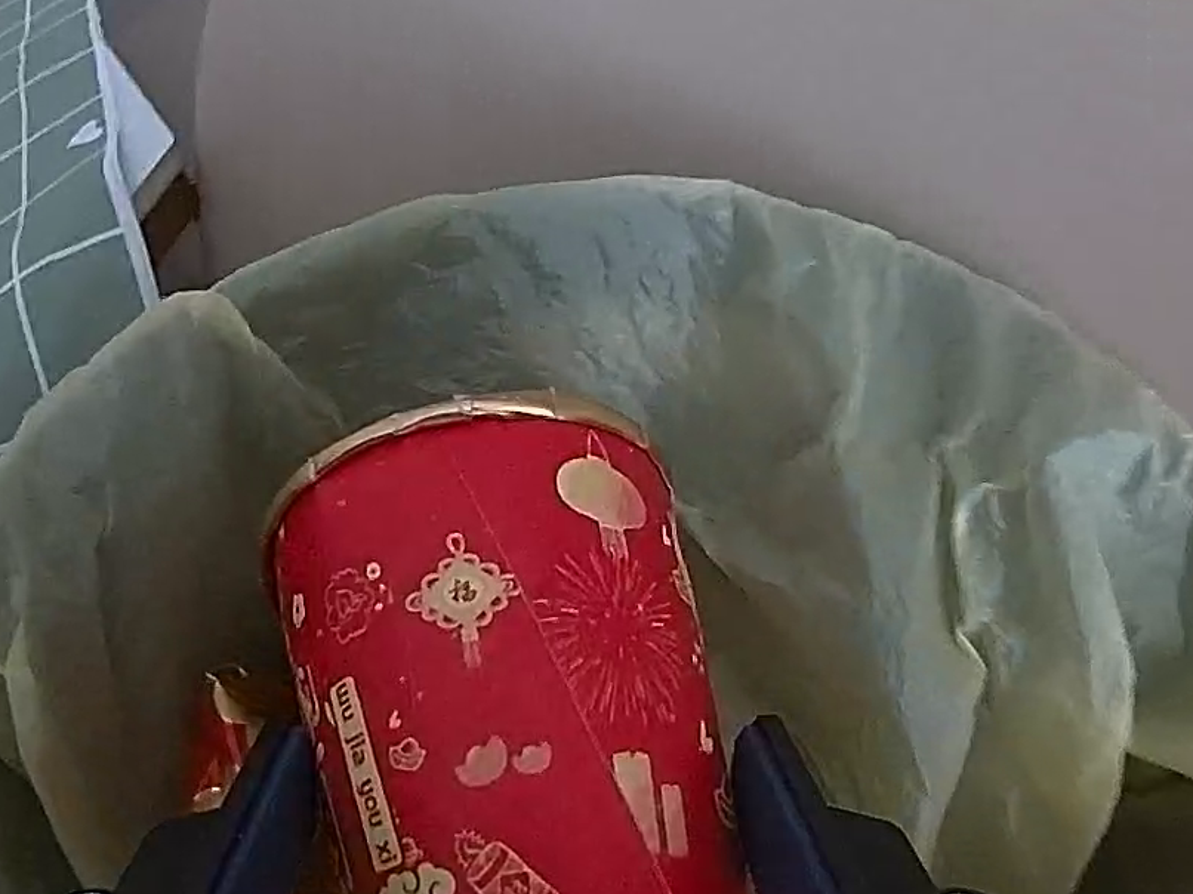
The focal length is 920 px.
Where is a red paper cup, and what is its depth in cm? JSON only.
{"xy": [514, 746], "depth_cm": 9.7}
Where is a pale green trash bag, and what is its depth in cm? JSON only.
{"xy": [1010, 539], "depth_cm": 12.2}
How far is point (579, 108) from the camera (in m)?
0.173
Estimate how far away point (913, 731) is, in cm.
12.4
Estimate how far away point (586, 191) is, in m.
0.136
